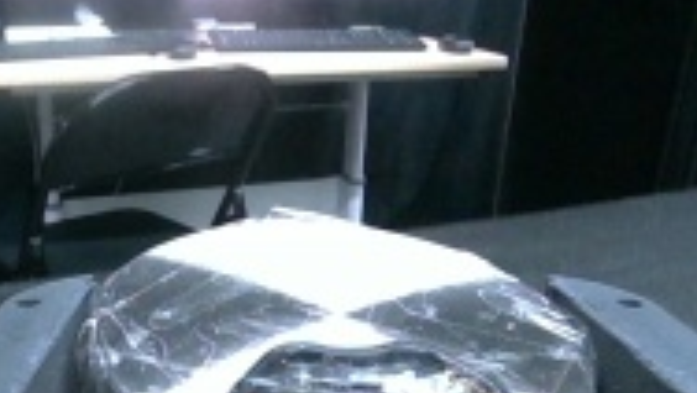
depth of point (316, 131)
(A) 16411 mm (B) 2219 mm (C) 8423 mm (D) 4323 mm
(B)
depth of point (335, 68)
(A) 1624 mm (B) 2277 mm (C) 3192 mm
(A)
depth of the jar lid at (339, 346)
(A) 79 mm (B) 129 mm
(A)
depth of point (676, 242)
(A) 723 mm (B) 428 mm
(B)
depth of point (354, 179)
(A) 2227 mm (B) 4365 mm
(A)
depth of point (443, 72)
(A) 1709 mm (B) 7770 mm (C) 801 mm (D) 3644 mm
(A)
